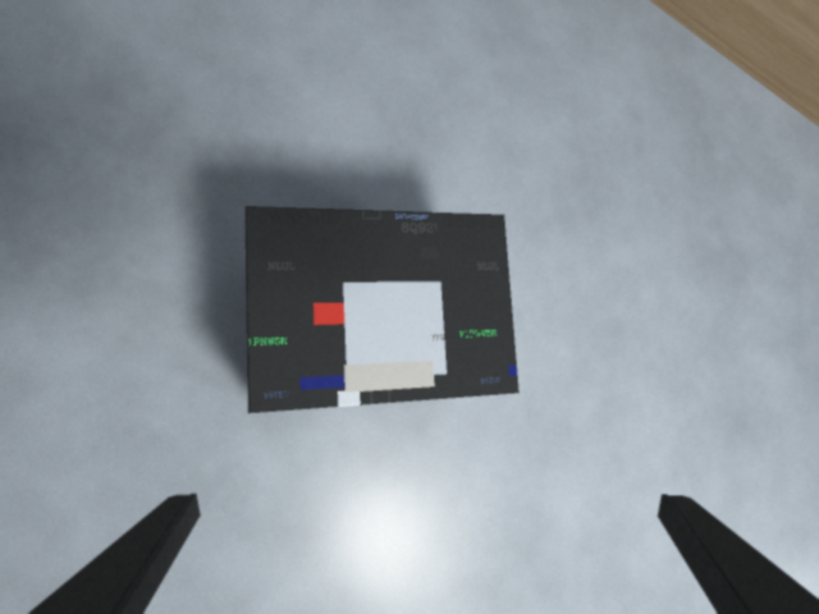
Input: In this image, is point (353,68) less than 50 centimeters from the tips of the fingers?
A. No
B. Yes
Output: B
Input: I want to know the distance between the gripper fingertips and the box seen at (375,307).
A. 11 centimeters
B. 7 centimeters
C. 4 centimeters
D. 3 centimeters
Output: A
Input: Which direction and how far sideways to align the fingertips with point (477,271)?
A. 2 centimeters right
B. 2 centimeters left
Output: A
